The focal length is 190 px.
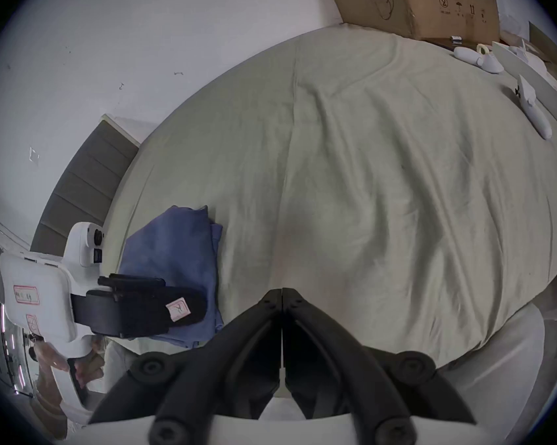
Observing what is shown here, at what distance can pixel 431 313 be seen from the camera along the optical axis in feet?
0.324

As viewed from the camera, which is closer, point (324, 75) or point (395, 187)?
point (395, 187)

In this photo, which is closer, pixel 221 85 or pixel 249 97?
pixel 249 97

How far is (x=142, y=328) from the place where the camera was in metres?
0.112

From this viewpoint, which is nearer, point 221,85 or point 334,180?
point 334,180

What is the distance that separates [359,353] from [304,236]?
12.8cm

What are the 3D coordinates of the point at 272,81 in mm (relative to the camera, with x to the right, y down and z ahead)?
(-16, -348, 377)

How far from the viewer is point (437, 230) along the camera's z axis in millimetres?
120

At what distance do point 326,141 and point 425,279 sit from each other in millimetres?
184

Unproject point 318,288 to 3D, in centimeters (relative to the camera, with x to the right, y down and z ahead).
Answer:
(3.3, 5.6, 14.9)

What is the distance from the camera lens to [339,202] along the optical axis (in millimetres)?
173

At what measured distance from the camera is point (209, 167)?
1.020ft

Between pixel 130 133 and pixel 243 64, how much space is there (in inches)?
36.68

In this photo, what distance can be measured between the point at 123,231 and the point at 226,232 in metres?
0.447

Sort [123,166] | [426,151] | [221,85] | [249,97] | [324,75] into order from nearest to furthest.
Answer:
[426,151] < [324,75] < [249,97] < [221,85] < [123,166]

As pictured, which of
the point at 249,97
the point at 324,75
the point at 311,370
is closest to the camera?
the point at 311,370

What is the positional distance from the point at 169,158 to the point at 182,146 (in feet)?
0.200

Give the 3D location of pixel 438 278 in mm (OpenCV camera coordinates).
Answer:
(125, 45, 107)

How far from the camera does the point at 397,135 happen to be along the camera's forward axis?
0.170 metres

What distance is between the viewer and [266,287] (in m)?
0.170

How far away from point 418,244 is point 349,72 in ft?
1.115

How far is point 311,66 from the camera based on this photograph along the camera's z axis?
338mm

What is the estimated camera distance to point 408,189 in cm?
14.5
